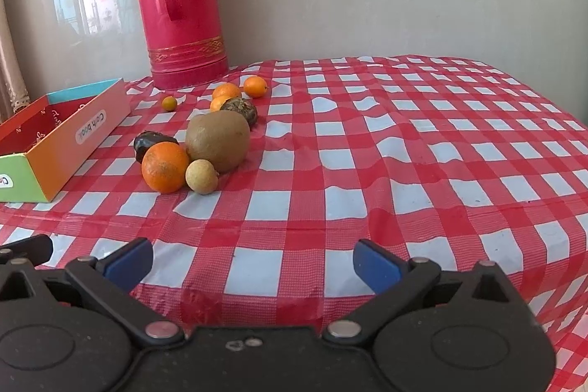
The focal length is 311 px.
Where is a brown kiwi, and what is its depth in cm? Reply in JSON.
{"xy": [217, 142], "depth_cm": 25.2}
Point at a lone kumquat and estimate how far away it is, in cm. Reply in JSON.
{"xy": [169, 103], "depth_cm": 42.6}
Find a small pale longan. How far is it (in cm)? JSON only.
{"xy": [201, 176], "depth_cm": 23.6}
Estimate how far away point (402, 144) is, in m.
0.265
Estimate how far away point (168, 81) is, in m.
0.524
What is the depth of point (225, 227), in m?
0.211
